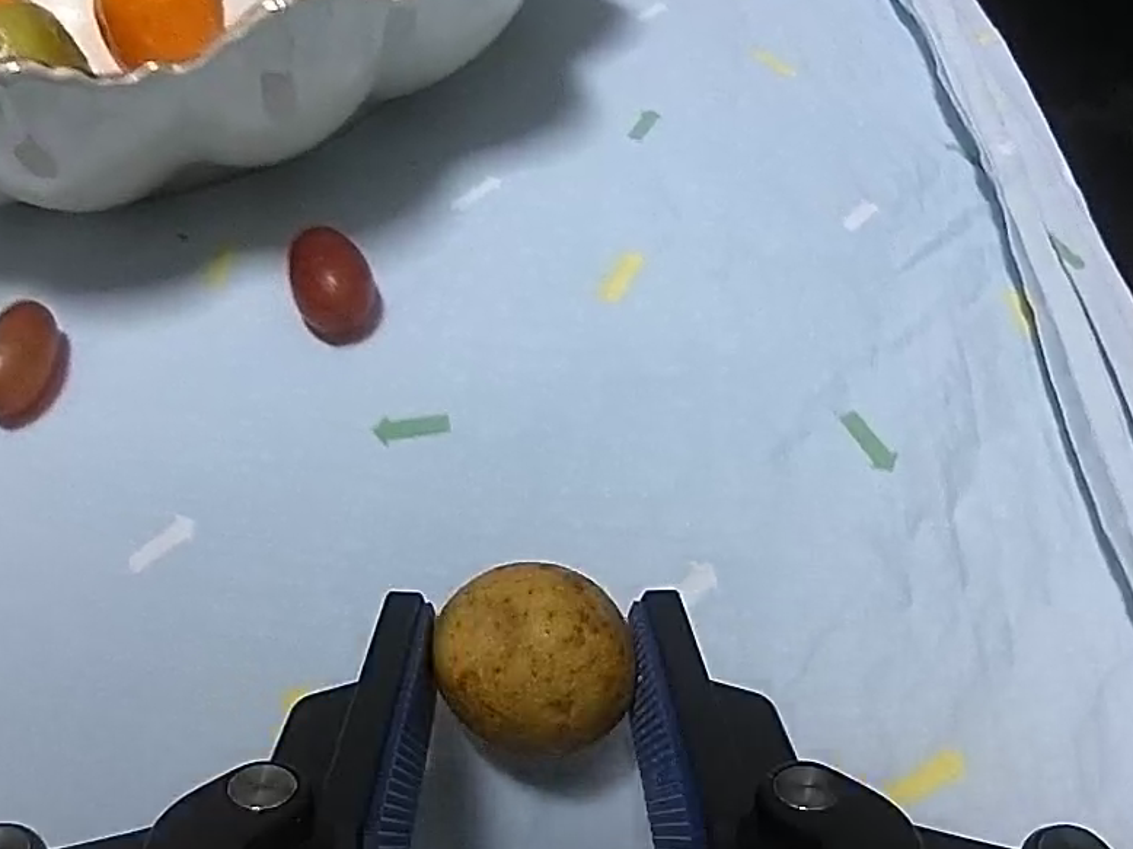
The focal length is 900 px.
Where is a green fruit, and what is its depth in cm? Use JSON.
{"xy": [10, 32], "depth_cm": 19.5}
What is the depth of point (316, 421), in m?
0.176
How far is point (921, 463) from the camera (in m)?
0.165
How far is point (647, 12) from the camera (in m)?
0.284
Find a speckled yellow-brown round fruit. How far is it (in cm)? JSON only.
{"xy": [529, 637], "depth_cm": 10.4}
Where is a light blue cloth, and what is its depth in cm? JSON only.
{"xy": [747, 197], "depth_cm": 21.8}
